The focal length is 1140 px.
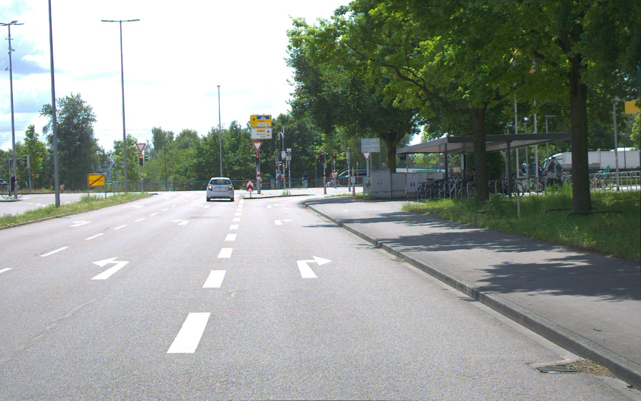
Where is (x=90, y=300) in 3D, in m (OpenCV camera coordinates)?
(-2.93, 1.34, 14.72)

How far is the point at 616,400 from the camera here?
796 centimetres

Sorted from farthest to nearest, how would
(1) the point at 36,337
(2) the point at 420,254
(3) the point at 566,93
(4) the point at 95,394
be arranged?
(3) the point at 566,93, (2) the point at 420,254, (1) the point at 36,337, (4) the point at 95,394

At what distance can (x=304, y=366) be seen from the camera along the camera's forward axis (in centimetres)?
952

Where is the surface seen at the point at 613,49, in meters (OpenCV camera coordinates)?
(5.44, -2.69, 21.10)

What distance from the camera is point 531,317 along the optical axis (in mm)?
11868

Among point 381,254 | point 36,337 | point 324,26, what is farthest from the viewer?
point 324,26

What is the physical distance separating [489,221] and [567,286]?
1524 cm

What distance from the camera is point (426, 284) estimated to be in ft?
54.9

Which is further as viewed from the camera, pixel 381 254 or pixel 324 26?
pixel 324 26

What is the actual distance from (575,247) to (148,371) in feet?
43.0

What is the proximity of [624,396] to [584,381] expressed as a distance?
22.4 inches

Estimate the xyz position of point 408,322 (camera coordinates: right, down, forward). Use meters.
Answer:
(0.98, 1.36, 12.38)

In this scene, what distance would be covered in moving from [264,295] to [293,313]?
204 cm

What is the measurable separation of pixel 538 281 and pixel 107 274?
715 cm

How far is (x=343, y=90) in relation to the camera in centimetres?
6085

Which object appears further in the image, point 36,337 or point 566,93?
point 566,93

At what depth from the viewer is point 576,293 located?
537 inches

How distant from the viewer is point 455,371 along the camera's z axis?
925 cm

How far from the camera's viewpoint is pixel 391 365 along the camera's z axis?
9599 mm

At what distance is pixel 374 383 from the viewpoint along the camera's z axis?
8688 mm

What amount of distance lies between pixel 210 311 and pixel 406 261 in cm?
815

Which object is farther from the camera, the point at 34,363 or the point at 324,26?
the point at 324,26
